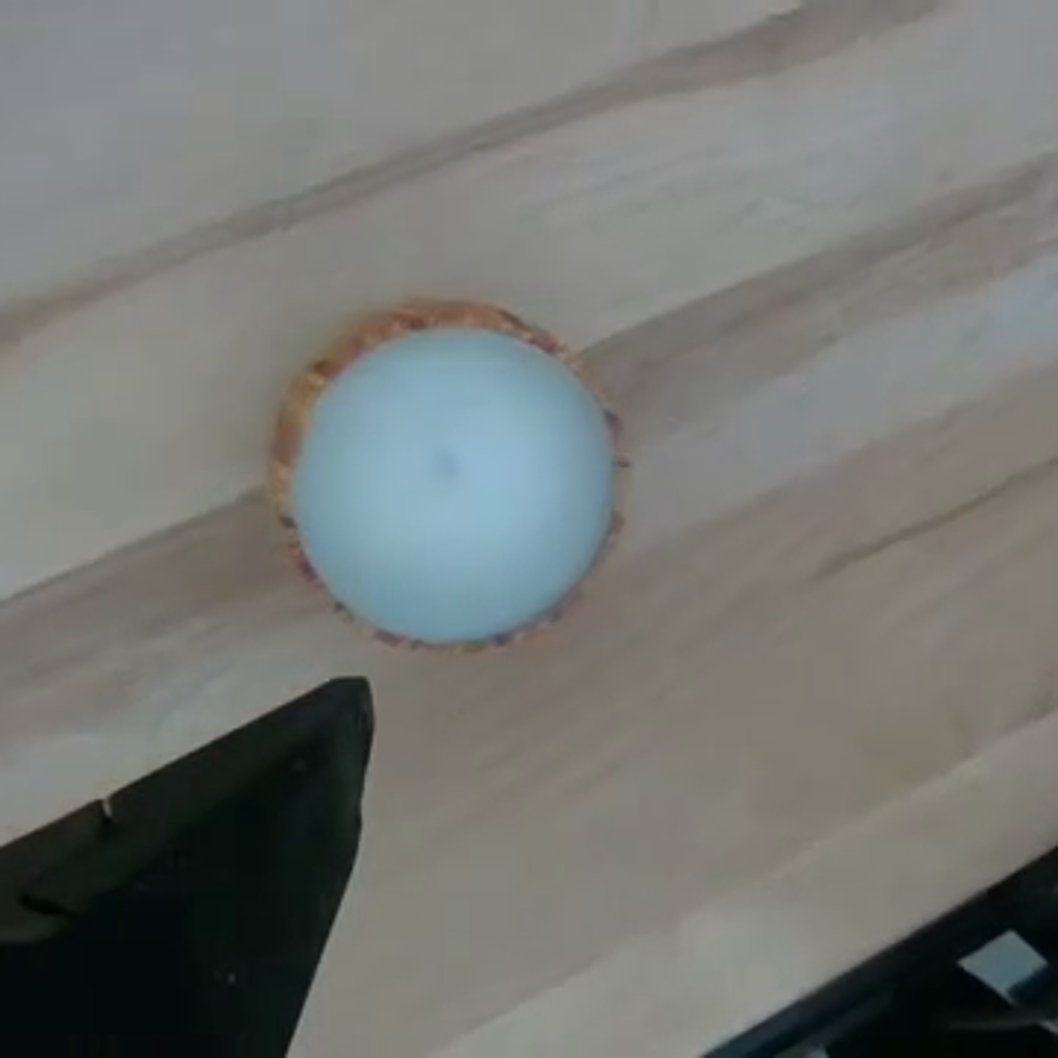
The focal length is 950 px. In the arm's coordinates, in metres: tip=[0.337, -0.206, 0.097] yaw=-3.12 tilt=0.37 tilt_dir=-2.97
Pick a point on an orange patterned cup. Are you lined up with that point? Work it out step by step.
Orange patterned cup: pixel (451, 486)
Going straight down, the gripper lands at: (544, 544)
Offset right in the image ≈ -0.016 m
Offset up in the image ≈ 0.012 m
Image right, in the arm's axes = (cos(yaw), sin(yaw)) = (cos(-3.12), sin(-3.12)) = (-1.000, -0.022)
Image up, in the arm's axes = (-sin(yaw), cos(yaw)) = (0.022, -1.000)
Move = offset right × image right + offset up × image up = -0.016 × (-1.000, -0.022) + 0.012 × (0.022, -1.000) = (0.016, -0.012) m
Goal = tip + move = (0.337, -0.206) + (0.016, -0.012) = (0.353, -0.218) m
Distance to move = √(0.016² + (-0.012)²) = 0.02000 m
Lined up (within 0.02 m)? 0.02000 ≥ 0.02, so no
